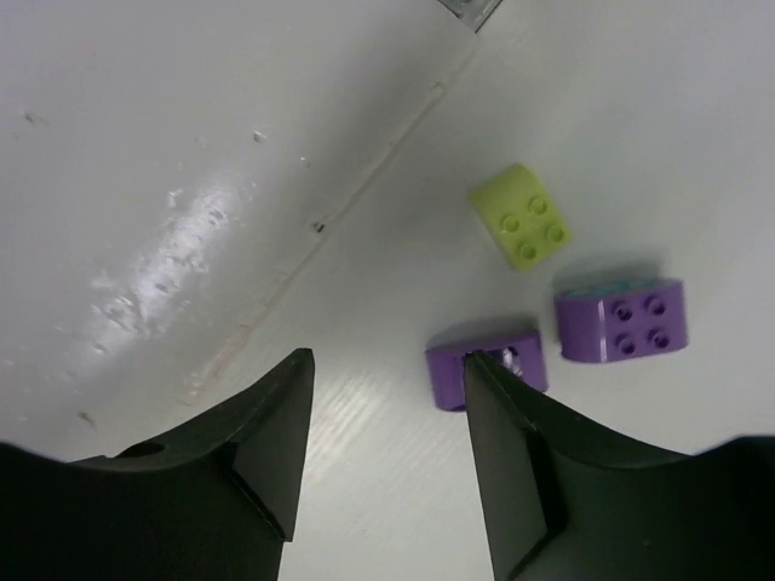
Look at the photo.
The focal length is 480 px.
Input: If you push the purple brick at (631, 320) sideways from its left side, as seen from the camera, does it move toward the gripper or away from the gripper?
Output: away from the gripper
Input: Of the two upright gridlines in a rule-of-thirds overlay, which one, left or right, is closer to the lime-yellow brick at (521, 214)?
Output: right
